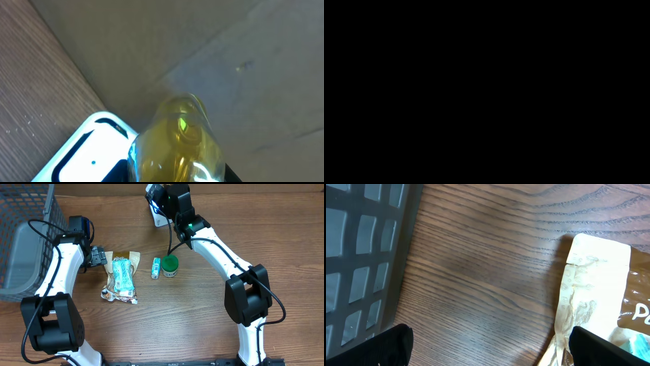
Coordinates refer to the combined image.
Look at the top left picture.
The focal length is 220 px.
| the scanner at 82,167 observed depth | 22.5 centimetres. |
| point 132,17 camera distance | 29.0 centimetres. |
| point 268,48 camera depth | 21.0 centimetres. |
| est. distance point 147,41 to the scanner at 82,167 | 16.8 centimetres. |
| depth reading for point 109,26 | 31.7 centimetres. |
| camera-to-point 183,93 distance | 28.5 centimetres. |
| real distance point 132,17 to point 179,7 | 7.1 centimetres. |
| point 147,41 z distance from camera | 28.9 centimetres. |
